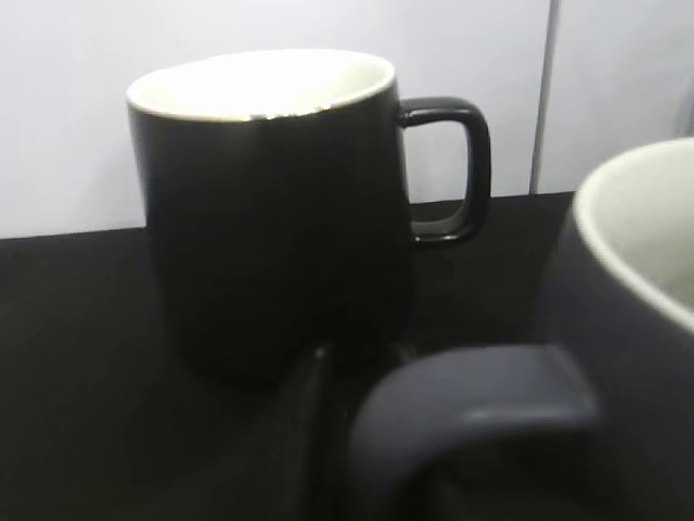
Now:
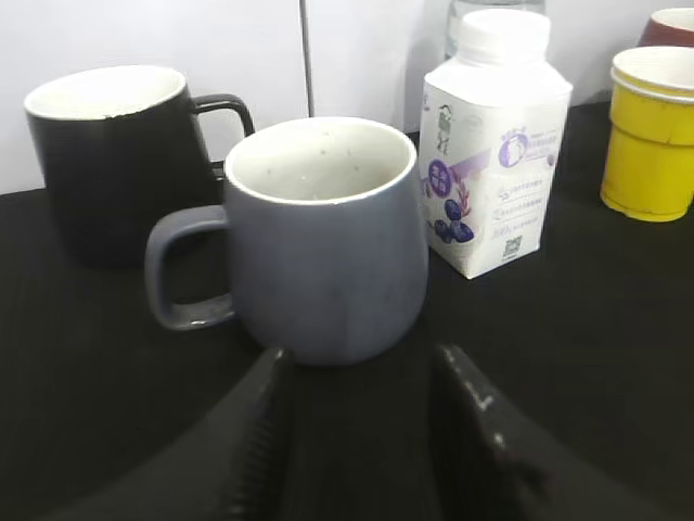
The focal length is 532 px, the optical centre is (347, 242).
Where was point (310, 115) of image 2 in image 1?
[537, 145]
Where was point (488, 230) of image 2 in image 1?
out of view
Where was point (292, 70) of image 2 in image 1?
[523, 73]
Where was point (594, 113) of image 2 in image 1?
out of view
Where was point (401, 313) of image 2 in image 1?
out of view
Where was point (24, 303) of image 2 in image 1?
[73, 448]
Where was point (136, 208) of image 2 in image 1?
[286, 292]
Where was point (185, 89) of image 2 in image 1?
[394, 84]
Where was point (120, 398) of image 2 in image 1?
out of view
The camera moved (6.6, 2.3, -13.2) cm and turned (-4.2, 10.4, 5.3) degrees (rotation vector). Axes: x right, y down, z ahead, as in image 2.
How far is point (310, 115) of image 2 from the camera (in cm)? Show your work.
Match in image 1: (537, 145)
Lens distortion: small
With the camera's turn undone = (537, 145) rotated by (4.2, -10.4, -5.3) degrees = (425, 97)
Shift in x = 425 − 310 = 115 px
Pixels from centre = 425 − 347 = 78 px
Depth = (focal length × move right − pixels from centre × move ahead) ÷ shift = (532 × 6.6 − 78 × (-13.2)) ÷ 115 = (3511.2 − (-1029.6)) ÷ 115 = 4540.8 ÷ 115 = 39.5 cm
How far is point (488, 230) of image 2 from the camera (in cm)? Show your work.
Match in image 1: out of view, so can't triangulate
Estimated depth ≈ 25.7 cm
